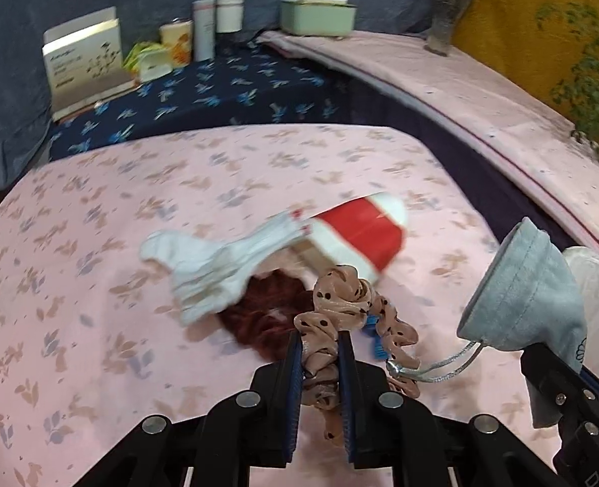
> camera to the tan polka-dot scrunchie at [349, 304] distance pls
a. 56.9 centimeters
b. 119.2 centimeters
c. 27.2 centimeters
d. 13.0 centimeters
d
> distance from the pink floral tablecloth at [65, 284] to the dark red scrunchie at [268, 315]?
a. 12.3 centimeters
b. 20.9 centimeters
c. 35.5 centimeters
b
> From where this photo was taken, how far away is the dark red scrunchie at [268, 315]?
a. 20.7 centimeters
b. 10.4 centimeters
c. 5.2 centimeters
a
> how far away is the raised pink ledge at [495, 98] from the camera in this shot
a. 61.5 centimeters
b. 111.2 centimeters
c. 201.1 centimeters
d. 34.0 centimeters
a
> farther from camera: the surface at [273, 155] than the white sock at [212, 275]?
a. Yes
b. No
a
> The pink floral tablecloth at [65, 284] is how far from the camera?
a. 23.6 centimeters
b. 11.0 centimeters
a
